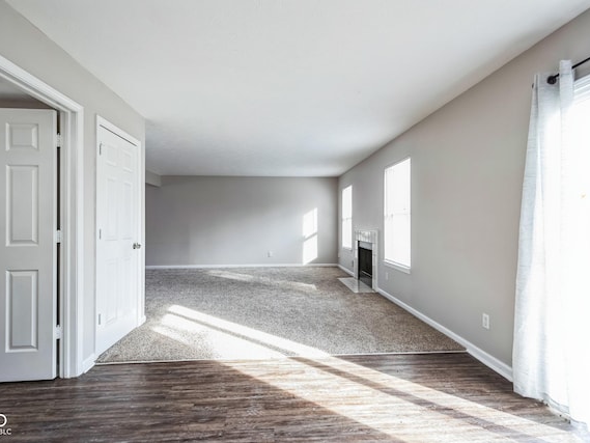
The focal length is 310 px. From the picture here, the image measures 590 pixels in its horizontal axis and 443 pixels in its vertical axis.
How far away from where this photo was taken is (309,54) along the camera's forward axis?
2.26 metres

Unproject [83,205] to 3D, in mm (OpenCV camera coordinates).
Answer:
(-1654, -122, 2464)

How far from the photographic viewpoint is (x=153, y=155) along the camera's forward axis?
570 centimetres

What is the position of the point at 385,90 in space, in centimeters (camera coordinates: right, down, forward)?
(82, -119, 287)

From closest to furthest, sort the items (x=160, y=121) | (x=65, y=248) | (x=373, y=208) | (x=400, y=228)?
1. (x=65, y=248)
2. (x=160, y=121)
3. (x=400, y=228)
4. (x=373, y=208)

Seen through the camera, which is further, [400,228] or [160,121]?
[400,228]

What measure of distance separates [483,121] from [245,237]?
6418 millimetres

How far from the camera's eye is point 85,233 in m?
2.50

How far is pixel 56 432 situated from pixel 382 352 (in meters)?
2.35

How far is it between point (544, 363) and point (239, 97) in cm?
314

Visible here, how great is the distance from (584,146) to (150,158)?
240 inches

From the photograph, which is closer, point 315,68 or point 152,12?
point 152,12

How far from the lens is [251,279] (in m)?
6.47

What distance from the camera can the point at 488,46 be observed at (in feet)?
7.03

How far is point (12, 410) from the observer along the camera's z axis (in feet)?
6.38

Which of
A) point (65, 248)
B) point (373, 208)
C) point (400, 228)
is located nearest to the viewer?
point (65, 248)

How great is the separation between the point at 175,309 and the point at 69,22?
332 centimetres

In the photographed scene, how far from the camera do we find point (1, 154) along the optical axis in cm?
226

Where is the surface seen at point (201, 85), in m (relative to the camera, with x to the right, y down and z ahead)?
(-0.83, -1.20, 2.79)

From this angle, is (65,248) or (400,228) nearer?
(65,248)

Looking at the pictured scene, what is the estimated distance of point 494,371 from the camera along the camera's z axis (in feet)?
7.97

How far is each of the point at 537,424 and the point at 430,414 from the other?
573 millimetres

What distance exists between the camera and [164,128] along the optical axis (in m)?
4.06
